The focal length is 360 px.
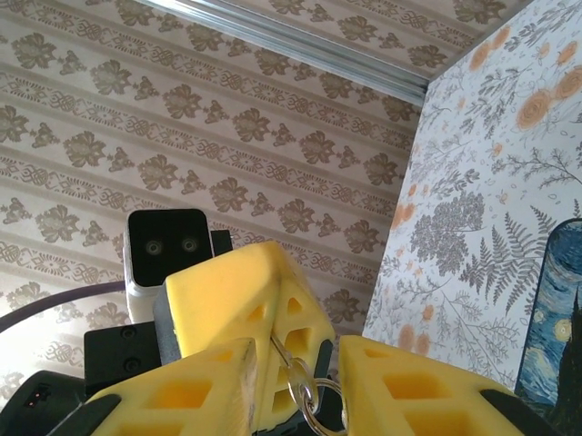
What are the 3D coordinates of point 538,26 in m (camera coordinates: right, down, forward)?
(0.273, -0.213, 0.391)

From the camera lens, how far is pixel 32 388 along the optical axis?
0.19m

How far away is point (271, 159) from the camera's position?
0.69 m

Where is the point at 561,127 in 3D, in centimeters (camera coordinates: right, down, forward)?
(24.2, -8.1, 31.6)

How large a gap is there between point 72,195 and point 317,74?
516 mm

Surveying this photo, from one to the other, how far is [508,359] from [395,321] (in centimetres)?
21.5

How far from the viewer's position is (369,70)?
701 mm

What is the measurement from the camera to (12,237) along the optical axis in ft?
2.02

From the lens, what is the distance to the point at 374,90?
28.49 inches

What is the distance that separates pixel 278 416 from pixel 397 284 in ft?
1.45

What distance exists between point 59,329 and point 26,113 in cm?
39.0

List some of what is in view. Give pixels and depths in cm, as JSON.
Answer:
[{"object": "key", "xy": [298, 383], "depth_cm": 10.8}]

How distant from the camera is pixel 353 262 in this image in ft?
2.30

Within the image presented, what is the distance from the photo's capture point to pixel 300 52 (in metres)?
0.69

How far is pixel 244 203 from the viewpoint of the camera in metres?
0.68

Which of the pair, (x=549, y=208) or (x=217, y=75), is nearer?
(x=549, y=208)

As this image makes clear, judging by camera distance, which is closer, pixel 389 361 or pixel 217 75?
pixel 389 361
